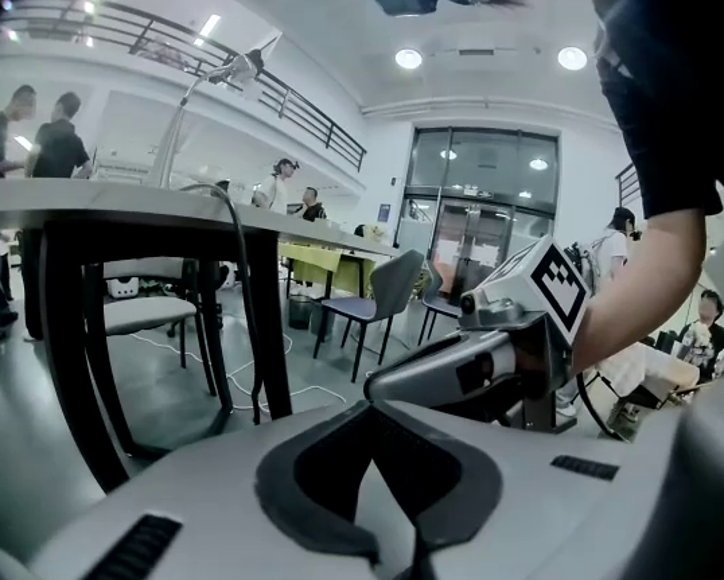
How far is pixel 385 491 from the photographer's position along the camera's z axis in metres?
0.521

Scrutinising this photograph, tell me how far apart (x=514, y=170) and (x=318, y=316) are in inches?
193.88

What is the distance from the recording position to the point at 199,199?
10.8cm

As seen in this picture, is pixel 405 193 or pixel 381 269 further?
pixel 405 193

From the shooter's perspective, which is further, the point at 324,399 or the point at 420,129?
the point at 420,129

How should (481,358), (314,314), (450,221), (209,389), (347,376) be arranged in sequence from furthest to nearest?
(450,221) → (314,314) → (347,376) → (209,389) → (481,358)

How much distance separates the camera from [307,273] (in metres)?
2.302

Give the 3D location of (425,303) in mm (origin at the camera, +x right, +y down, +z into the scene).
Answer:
(557, 115, 1723)

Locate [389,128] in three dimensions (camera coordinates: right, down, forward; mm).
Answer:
(672, -4158, 4490)

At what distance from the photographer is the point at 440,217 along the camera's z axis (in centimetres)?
432.5

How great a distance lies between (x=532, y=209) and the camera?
3287 millimetres

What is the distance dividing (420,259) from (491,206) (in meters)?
3.924

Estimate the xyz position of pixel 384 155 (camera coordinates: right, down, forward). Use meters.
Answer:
(0.533, -3.387, 4.630)

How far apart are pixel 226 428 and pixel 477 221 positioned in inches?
192.67

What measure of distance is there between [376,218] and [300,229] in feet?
16.252

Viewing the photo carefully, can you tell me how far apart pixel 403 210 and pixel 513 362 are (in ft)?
16.829

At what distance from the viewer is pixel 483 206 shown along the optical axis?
381.8 centimetres

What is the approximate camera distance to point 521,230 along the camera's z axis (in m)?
3.465

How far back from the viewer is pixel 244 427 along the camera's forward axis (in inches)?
25.82

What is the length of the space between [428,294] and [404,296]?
2.136ft

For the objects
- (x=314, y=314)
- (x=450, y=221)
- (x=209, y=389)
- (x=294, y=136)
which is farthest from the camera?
(x=450, y=221)

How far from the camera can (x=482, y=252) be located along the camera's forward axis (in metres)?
3.901

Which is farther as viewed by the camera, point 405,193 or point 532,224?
point 405,193
